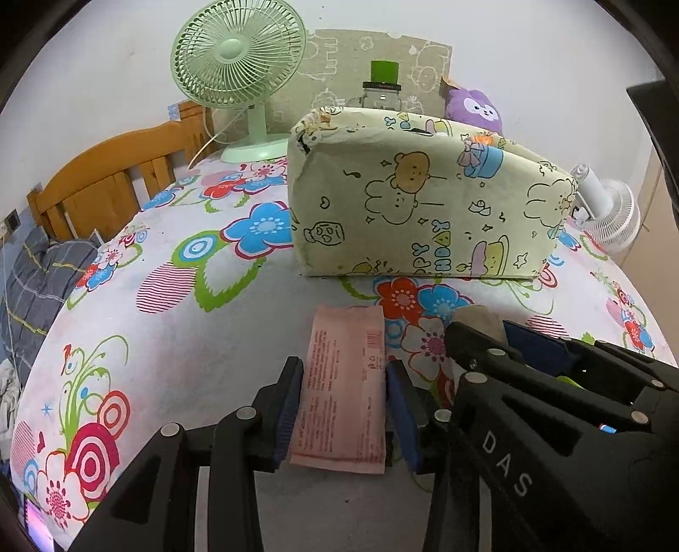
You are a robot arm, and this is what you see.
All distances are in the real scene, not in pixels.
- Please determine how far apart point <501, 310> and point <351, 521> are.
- About 6.2 in
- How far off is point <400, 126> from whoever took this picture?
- About 8.6 in
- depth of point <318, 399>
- About 4.2 in
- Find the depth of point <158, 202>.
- About 11.3 in
